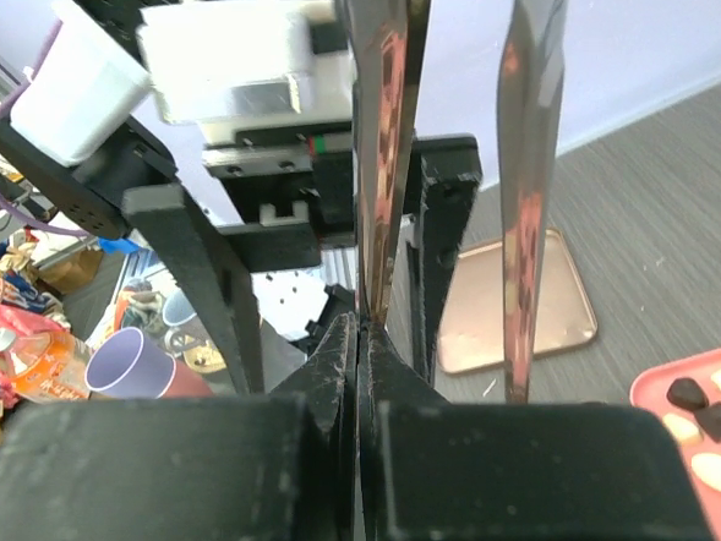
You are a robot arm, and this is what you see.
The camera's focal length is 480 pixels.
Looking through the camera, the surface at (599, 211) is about 61.7 cm away.
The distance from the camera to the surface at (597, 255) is 57.8 cm.
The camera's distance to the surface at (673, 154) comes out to 61.9 cm.
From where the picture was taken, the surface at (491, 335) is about 57.3 cm away.
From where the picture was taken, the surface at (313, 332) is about 49.9 cm away.
